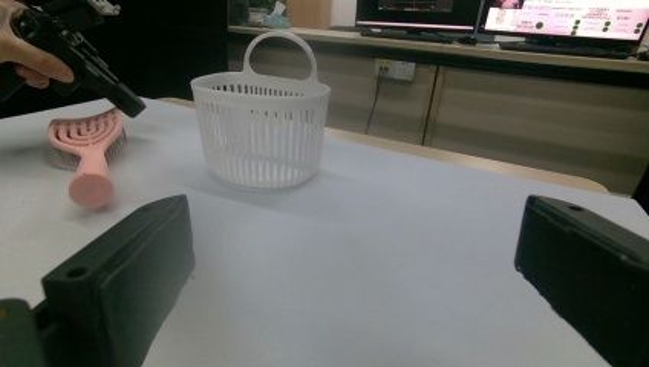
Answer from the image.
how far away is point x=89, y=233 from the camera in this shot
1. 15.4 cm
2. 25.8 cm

2

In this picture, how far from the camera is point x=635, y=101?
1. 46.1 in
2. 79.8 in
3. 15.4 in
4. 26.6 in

1

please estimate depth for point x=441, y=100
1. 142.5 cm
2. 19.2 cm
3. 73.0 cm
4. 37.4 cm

1

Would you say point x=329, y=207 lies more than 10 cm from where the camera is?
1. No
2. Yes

2

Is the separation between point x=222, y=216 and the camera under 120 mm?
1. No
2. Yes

1

